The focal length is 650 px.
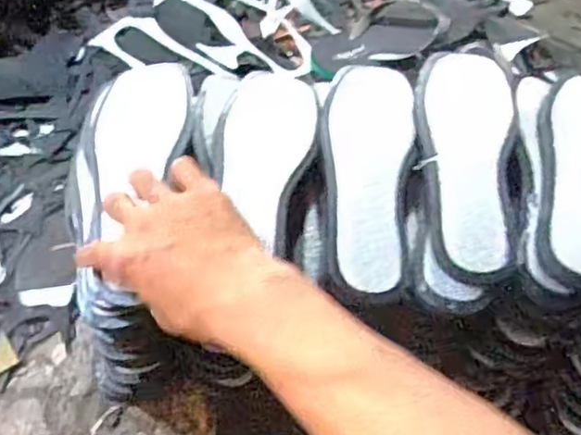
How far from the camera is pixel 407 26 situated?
975 millimetres

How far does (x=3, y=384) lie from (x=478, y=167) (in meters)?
0.514

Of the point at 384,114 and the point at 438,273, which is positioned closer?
the point at 438,273

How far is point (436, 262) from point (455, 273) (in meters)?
0.016

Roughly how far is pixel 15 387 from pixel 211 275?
1.328 feet

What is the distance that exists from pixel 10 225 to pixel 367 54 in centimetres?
56.6

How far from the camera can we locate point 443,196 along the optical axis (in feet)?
1.736

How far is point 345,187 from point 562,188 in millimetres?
175

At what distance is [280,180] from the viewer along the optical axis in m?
0.525

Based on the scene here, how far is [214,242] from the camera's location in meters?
0.371

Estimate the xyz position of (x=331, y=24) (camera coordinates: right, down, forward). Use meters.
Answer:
(0.061, -0.302, 1.008)

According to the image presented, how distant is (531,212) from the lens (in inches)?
21.39

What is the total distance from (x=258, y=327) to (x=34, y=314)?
453 millimetres

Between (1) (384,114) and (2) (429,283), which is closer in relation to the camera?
(2) (429,283)

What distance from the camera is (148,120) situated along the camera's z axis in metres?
0.539

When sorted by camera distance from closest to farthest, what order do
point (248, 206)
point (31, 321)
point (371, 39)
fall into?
point (248, 206) < point (31, 321) < point (371, 39)

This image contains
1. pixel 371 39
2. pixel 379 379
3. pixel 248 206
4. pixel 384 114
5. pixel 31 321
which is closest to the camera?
pixel 379 379

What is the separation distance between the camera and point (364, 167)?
0.541 meters

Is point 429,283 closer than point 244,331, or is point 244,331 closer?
point 244,331

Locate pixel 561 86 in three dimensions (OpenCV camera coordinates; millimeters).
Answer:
(248, -122, 624)

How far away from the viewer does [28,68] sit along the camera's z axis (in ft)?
2.962

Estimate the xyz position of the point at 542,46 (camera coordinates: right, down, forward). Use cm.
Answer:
(38.0, -26.2, 102.4)

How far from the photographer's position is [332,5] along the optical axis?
1.029 meters
